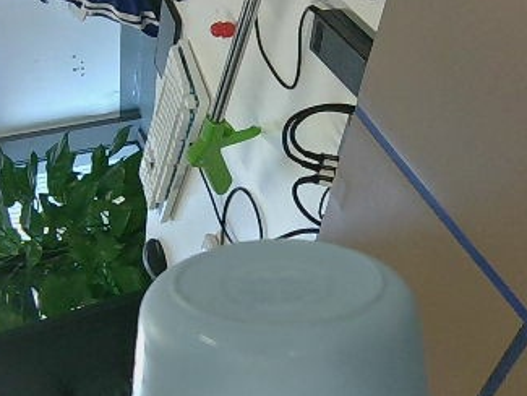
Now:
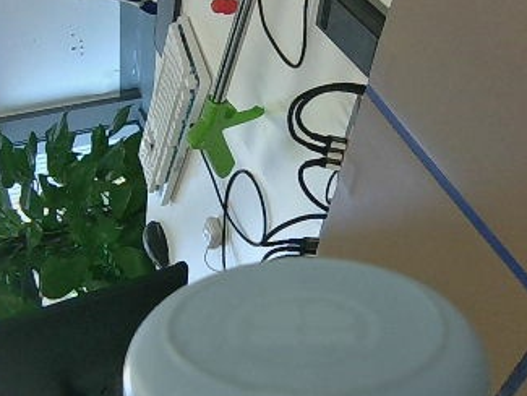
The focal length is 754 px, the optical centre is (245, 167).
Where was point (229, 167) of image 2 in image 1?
[227, 185]
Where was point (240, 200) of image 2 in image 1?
[238, 216]
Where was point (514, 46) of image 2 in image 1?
[488, 69]
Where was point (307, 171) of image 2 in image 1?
[301, 187]
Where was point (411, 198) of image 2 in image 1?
[396, 212]
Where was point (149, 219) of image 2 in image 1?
[149, 237]
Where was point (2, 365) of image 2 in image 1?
[6, 376]
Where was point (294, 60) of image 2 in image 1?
[289, 82]
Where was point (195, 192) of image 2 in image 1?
[194, 209]
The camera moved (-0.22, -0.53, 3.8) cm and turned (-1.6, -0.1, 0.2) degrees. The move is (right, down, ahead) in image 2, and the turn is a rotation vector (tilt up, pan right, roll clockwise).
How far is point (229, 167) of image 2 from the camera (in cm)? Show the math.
Same point in image 1: (227, 185)
Lens distortion: small
Without the rotation = (227, 185) rotated by (1.6, 0.1, -0.2) degrees = (228, 164)
Parallax in y = 164 - 167 = -3 px, too small to triangulate
Estimated depth ≈ 102.8 cm
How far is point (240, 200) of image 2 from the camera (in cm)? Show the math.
Same point in image 1: (238, 216)
Lens distortion: small
Without the rotation = (238, 216) rotated by (1.6, 0.1, -0.2) degrees = (239, 195)
Parallax in y = 195 - 200 = -5 px, too small to triangulate
Estimated depth ≈ 113.8 cm
